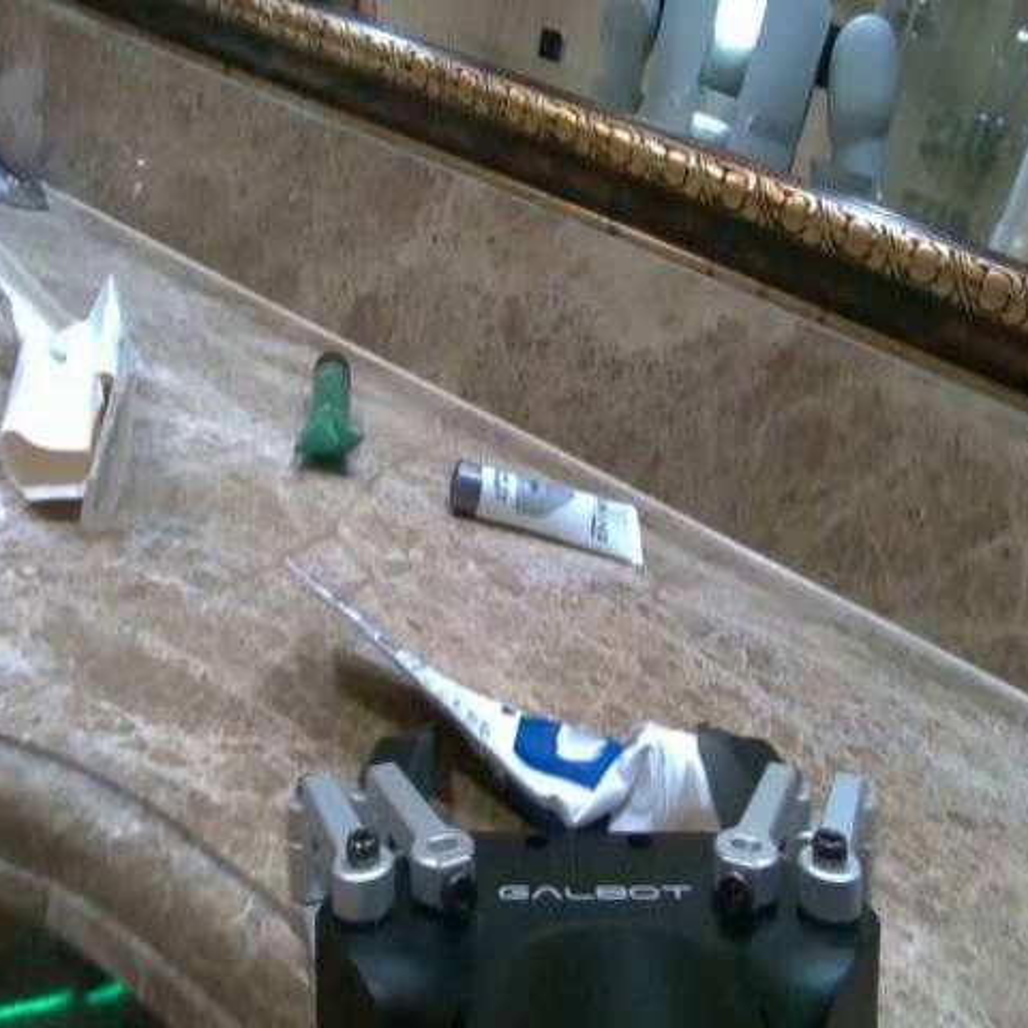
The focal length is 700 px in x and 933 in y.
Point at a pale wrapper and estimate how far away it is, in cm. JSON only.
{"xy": [54, 395], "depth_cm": 30.1}
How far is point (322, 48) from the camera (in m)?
0.53
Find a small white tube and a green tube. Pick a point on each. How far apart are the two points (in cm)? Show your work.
Small white tube: at (545, 512), depth ~ 38.9 cm
Green tube: at (330, 414), depth ~ 37.8 cm
Gap across the image ~ 12.3 cm
Depth gap = 38.9 - 37.8 = 1.1 cm
Straight-line distance = sqrt(gap across the image**2 + depth gap**2) = sqrt(12.3**2 + 1.1**2) = 12.3 cm
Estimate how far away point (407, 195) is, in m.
0.53
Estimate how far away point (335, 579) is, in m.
0.30
